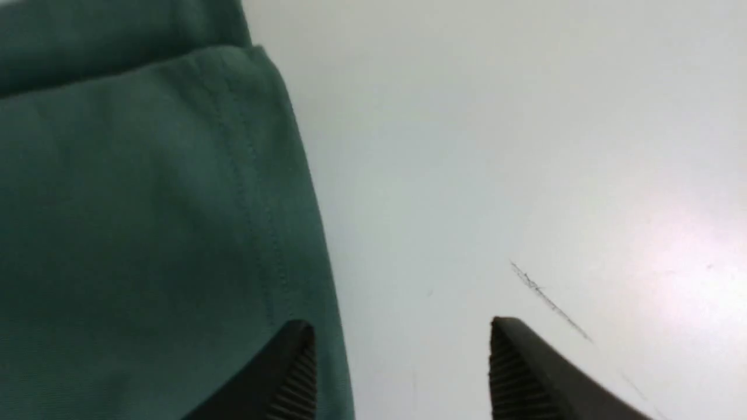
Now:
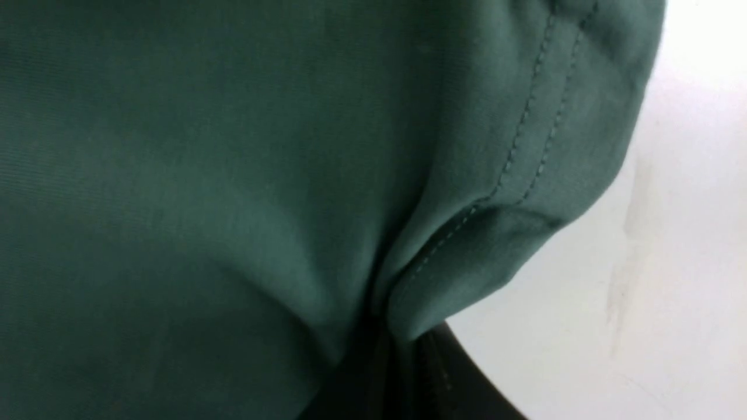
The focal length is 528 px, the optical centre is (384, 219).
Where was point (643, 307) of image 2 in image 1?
out of view
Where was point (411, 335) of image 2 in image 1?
on the gripper
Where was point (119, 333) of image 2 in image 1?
out of view
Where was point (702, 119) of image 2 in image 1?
out of view
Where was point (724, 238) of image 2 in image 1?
out of view
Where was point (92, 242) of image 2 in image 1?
out of view
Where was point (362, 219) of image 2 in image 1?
out of view
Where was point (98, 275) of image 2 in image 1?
out of view
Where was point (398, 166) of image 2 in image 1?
out of view
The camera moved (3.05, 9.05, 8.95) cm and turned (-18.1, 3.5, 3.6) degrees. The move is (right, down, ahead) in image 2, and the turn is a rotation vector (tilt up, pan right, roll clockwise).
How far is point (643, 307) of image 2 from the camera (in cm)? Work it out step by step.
Match in image 1: out of view, so can't triangulate
Estimated depth ~ 17.0 cm
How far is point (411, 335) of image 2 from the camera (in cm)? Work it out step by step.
Match in image 1: it moves with the camera, so can't triangulate
Estimated depth ~ 10.5 cm
